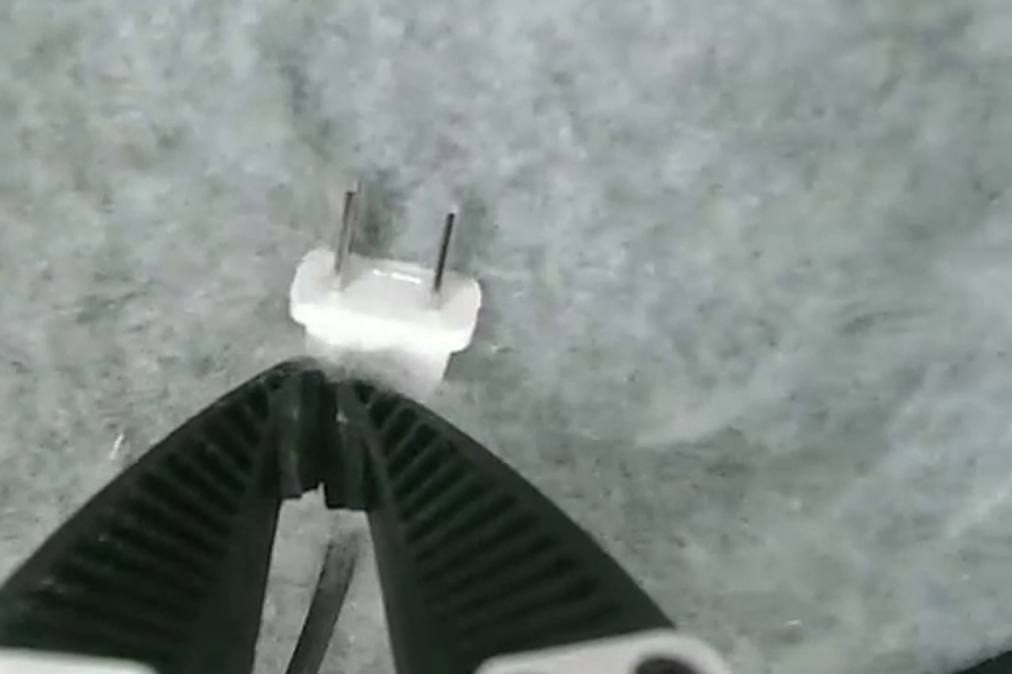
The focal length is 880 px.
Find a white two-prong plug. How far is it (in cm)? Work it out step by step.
Position in the image: (391, 321)
Opposite edges: (310, 254), (476, 322)
Span in pixels = sqrt((476 - 310)**2 + (322 - 254)**2) = 179 px
Physical span ~ 2.5 cm
Depth = focal length * physical span / span in pixels = 880 * 2.5 / 179 = 12.3 cm
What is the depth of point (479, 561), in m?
0.092
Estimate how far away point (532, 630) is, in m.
0.083
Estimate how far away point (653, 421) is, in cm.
13.2
